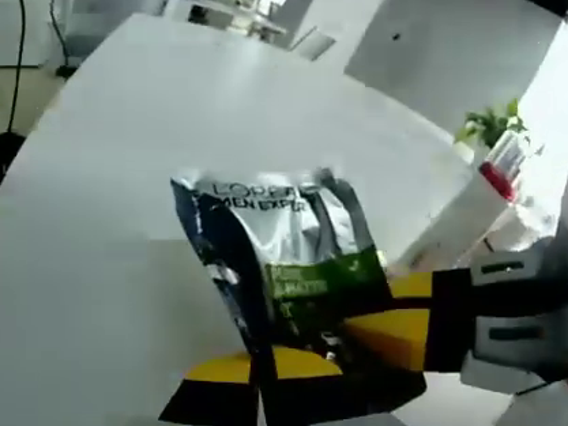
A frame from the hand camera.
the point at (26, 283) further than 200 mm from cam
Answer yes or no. No.
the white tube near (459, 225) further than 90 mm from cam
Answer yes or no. Yes.
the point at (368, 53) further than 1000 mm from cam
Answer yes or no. Yes.
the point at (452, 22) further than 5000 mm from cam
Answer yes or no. No.
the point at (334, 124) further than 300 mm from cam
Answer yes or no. Yes.
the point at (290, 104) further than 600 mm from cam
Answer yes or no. No.
